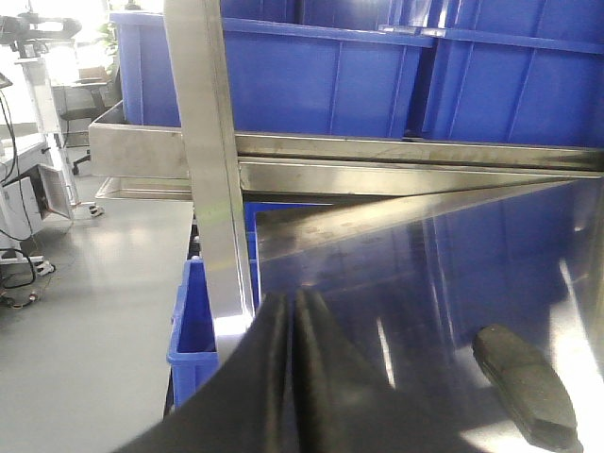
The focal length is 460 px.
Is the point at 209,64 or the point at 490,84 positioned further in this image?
the point at 490,84

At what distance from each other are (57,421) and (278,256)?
1.24 m

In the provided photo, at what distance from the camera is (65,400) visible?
145.9cm

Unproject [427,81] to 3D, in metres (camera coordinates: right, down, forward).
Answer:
(0.217, -0.200, 0.739)

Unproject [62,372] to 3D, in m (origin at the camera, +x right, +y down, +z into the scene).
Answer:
(-0.770, 0.558, 1.585)

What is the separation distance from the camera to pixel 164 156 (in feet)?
2.08

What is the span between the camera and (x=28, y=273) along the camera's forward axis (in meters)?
2.24

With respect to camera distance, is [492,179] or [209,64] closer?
[209,64]

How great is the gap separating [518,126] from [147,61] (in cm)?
57.8

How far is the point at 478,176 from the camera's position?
670mm

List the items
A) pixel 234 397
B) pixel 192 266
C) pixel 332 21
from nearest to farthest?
pixel 234 397 < pixel 332 21 < pixel 192 266

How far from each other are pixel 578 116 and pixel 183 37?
0.62m

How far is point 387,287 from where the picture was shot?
0.44 metres

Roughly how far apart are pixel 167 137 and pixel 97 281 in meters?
1.76

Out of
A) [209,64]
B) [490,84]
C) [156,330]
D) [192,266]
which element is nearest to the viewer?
[209,64]

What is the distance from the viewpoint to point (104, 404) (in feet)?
4.69

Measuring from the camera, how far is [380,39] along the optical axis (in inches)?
27.06

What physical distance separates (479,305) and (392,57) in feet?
1.45

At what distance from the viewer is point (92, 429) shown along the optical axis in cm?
133.6

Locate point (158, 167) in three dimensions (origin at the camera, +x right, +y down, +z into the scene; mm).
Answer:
(-182, -55, 641)

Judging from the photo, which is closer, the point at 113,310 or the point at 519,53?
the point at 519,53

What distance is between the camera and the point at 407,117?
76.9 cm

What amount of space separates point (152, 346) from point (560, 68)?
1.50 meters
